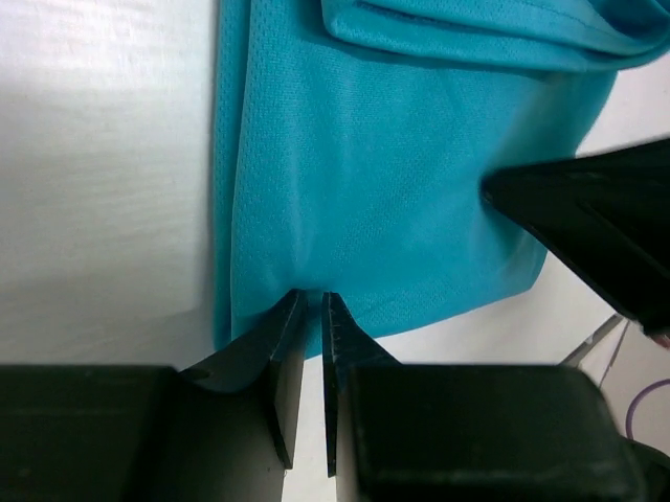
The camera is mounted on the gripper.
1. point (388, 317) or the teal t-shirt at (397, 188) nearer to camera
the teal t-shirt at (397, 188)
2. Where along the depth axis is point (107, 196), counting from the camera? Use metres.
0.098 metres
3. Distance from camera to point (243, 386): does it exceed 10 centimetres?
no
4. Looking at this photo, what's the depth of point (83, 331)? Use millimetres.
106 millimetres
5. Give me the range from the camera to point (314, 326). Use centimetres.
15.9 centimetres
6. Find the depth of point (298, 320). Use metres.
0.128 metres
